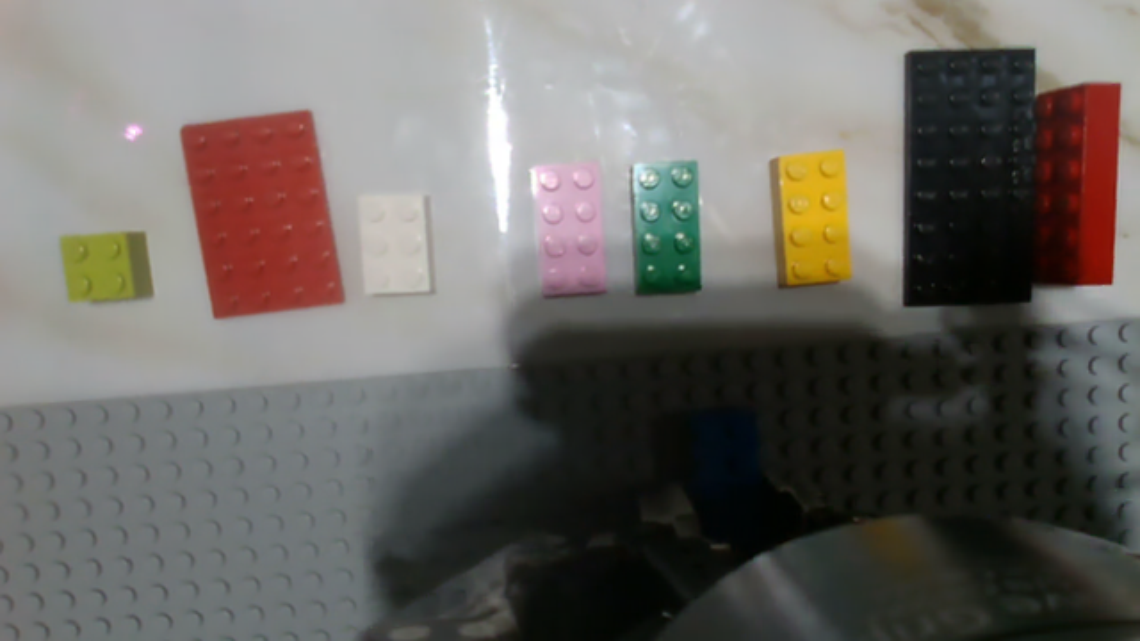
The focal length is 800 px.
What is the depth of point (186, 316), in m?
0.201
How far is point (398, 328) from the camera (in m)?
0.203
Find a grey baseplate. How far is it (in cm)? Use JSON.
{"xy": [212, 517], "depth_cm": 20.6}
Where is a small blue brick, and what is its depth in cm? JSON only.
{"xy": [725, 453], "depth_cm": 20.6}
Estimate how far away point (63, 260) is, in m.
0.191
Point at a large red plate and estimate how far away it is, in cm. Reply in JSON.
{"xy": [262, 212], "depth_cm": 19.7}
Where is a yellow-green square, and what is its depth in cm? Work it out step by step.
Position in the image: (104, 267)
Edge pixels: (104, 234), (109, 302)
Size in the image = √((109 - 104)² + (302 - 234)²) = 68 px
True size ≈ 1.6 cm
Distance = focal length · true size / size in the image = 800 · 1.6 / 68 = 18.8 cm
